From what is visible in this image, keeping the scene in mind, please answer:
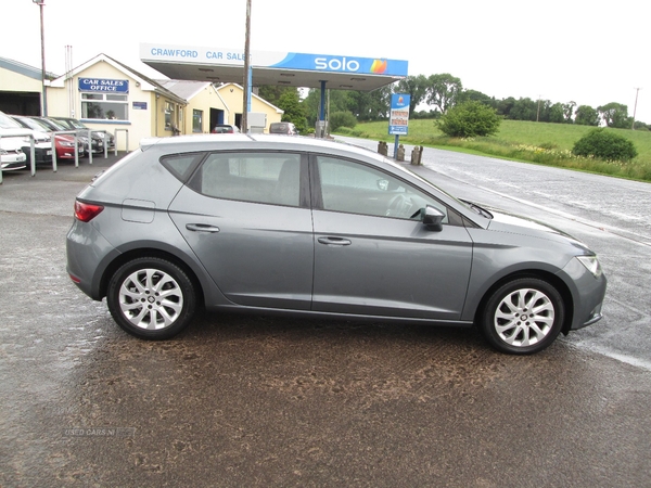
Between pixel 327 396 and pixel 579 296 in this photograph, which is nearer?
pixel 327 396

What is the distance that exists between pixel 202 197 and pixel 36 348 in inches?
66.4

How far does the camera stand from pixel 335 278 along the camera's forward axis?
439 centimetres

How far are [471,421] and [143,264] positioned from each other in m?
2.66

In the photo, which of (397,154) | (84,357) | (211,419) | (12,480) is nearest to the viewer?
(12,480)

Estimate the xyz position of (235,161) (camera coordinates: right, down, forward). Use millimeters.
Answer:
(-721, -668, 4539)

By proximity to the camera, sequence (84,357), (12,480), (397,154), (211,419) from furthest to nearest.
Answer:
(397,154)
(84,357)
(211,419)
(12,480)

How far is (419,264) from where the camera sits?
14.4 feet

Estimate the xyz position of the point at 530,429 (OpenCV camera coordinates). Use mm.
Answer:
(1251, 1138, 3449)

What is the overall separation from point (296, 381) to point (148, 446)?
1.16 metres

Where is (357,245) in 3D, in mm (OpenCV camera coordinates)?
(246, 13, 4340)

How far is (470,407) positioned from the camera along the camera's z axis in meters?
3.70

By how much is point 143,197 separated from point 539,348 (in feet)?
11.1

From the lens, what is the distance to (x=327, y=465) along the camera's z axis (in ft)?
9.78

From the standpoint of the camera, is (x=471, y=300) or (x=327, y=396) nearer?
(x=327, y=396)

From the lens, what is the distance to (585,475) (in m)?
3.00

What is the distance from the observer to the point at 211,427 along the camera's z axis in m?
3.29

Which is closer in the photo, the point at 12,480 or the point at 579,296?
the point at 12,480

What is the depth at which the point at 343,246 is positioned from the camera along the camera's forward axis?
4.34 metres

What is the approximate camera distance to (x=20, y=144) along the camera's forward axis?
52.2ft

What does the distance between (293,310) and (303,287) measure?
0.70 feet

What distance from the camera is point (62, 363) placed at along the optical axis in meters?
4.04

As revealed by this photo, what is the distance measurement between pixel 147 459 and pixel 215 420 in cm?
50
